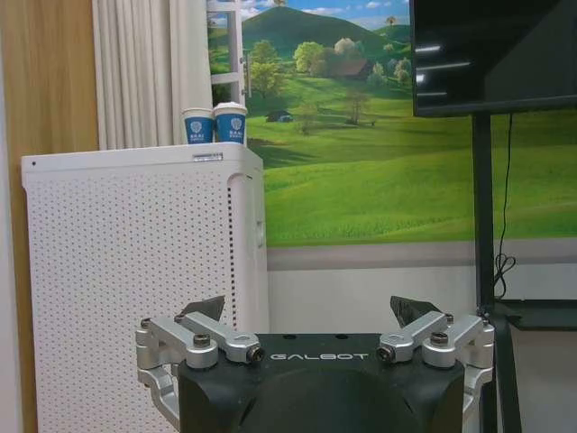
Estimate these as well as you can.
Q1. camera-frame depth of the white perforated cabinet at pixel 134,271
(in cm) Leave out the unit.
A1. 83.2

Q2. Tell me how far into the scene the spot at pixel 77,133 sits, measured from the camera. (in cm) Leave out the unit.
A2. 109.6

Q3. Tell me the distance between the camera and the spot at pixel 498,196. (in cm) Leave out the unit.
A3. 116.2

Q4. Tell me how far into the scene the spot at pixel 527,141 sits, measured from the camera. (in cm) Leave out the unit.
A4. 114.4

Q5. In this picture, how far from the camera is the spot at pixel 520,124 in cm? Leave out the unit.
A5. 114.6

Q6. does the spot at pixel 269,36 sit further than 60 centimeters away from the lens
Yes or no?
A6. Yes.

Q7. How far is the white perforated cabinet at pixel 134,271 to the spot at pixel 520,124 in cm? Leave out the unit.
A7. 123.8

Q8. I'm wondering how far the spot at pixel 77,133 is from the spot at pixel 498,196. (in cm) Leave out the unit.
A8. 136.2

